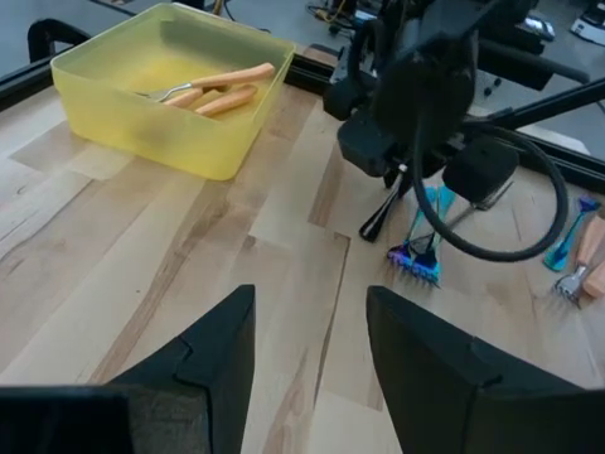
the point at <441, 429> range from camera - 6.9 cm
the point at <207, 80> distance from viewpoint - 48.6 cm
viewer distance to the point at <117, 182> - 35.4 cm
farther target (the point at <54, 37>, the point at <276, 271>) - the point at <54, 37>
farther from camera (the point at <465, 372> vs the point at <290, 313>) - the point at <290, 313>
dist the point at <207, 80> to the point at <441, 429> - 48.7 cm
